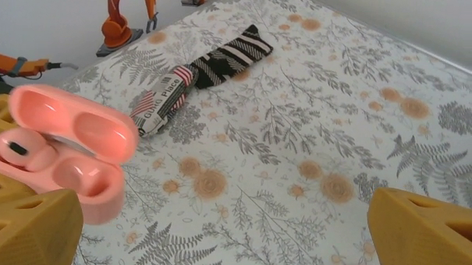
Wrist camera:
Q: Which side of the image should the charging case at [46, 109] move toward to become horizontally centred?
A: right
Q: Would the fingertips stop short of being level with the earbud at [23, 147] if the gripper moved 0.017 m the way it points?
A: Yes
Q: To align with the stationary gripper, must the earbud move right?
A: Yes
